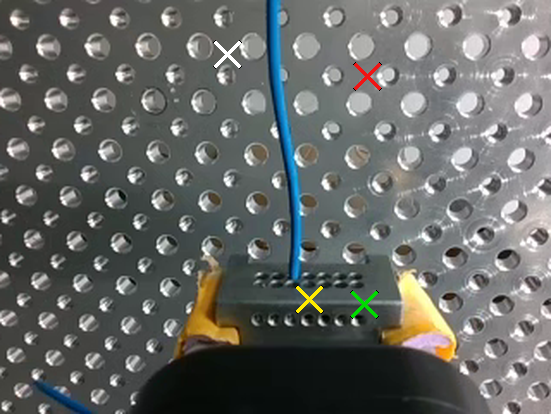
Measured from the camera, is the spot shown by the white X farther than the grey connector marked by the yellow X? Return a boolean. True
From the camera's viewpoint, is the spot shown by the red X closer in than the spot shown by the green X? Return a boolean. False
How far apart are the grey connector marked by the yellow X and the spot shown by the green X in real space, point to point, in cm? About 1.2 cm.
